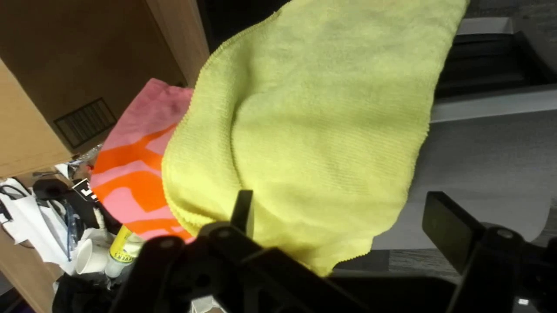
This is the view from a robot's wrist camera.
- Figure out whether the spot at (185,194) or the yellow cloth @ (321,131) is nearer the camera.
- The yellow cloth @ (321,131) is the nearer one.
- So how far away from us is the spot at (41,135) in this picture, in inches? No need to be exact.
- 15 in or so.
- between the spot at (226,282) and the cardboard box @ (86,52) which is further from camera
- The cardboard box @ (86,52).
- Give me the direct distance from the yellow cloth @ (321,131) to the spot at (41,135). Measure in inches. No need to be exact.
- 15 in
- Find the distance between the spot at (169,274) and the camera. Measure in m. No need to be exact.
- Estimated at 0.09 m.
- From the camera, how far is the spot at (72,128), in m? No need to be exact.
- Approximately 0.39 m.
